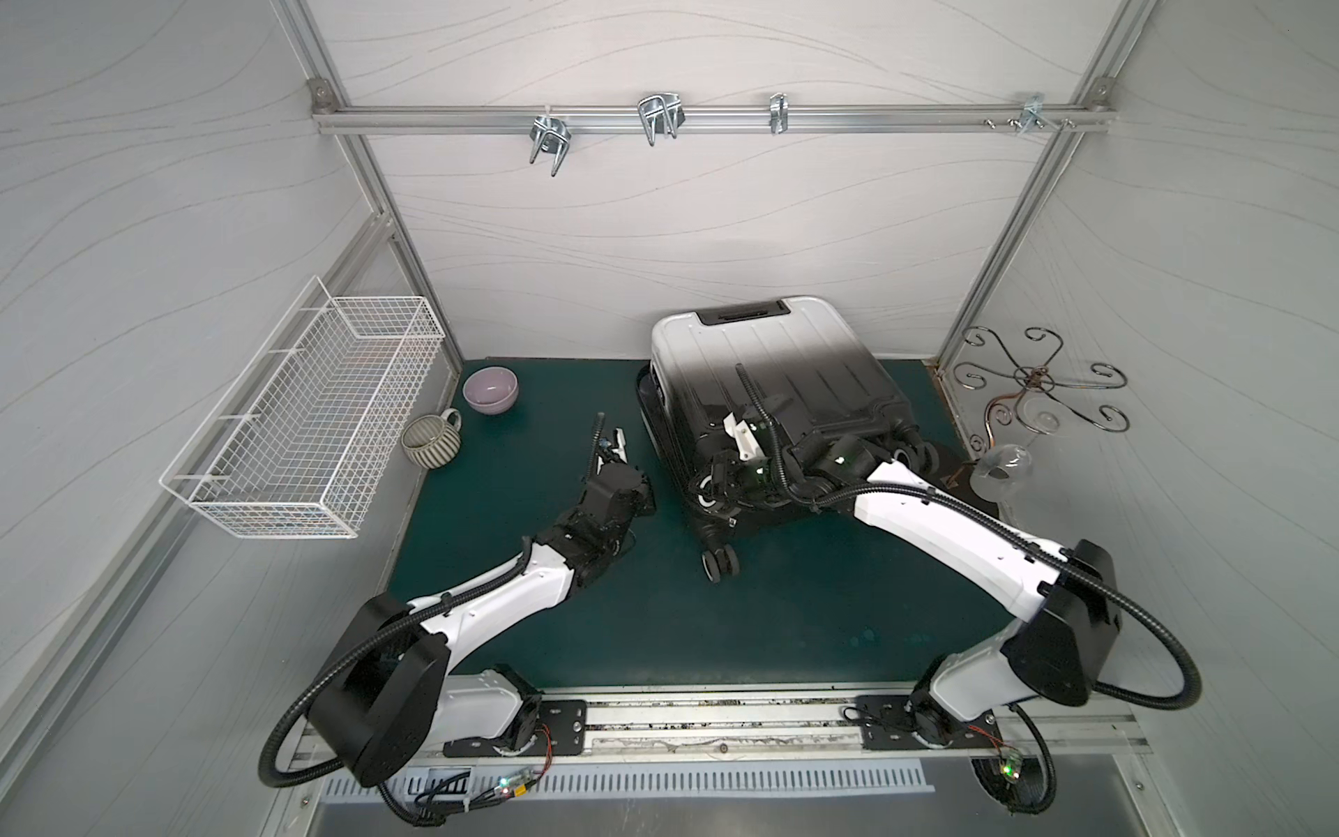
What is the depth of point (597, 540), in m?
0.66
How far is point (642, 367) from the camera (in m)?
1.07
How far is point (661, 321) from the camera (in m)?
1.00
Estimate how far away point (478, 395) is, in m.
1.11
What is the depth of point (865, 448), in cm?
56.9
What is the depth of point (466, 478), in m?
1.07
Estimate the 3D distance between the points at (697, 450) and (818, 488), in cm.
25.0
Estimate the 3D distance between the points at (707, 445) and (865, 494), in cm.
29.7
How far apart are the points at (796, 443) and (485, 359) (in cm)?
92.2
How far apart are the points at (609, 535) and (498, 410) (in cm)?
54.7
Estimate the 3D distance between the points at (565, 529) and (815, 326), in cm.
62.9
